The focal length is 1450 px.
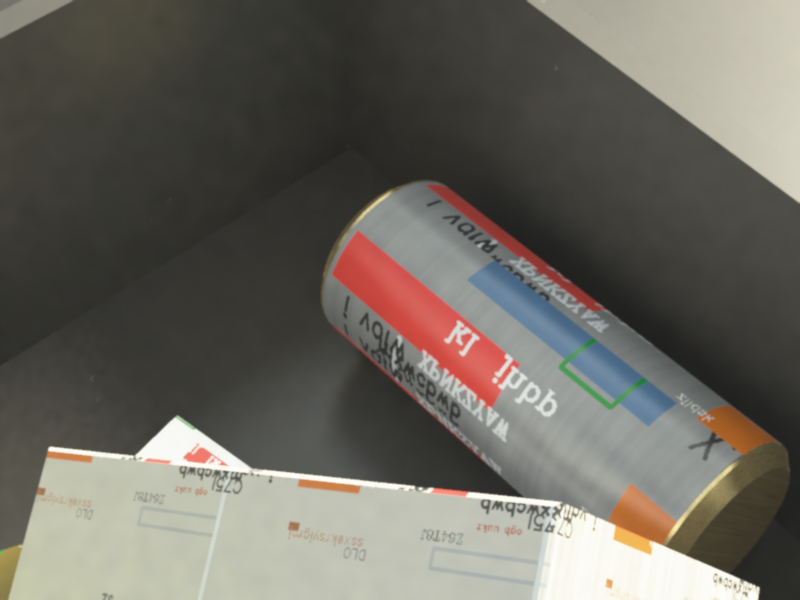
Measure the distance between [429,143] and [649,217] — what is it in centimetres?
9.6

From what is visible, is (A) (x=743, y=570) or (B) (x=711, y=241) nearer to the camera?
(B) (x=711, y=241)

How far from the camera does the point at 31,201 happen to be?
1.339ft

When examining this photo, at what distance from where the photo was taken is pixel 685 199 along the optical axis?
0.36 m

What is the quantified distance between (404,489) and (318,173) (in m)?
0.27

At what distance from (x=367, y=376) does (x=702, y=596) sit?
201mm

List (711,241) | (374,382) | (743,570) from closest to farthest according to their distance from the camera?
1. (711,241)
2. (743,570)
3. (374,382)

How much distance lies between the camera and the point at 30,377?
44.2 centimetres

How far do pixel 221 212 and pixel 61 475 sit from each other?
199 mm

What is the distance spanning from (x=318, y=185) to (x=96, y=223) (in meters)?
0.09

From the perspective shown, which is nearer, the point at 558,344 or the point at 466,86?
the point at 558,344

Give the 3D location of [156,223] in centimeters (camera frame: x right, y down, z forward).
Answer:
(-7.6, -2.4, 45.3)

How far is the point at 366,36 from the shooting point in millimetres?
448

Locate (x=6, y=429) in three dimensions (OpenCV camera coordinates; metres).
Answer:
(-0.117, 0.039, 0.431)

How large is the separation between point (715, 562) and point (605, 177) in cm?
10.4

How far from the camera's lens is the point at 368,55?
454 mm

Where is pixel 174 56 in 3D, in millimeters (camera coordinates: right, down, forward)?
(-64, -69, 410)

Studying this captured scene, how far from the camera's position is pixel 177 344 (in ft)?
1.48

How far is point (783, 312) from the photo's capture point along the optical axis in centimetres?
35.7

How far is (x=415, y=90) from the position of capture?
1.451 feet

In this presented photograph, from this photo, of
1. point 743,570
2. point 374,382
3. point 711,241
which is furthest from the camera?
point 374,382

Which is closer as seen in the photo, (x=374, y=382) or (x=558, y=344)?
(x=558, y=344)

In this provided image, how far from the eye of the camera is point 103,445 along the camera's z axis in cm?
42.8
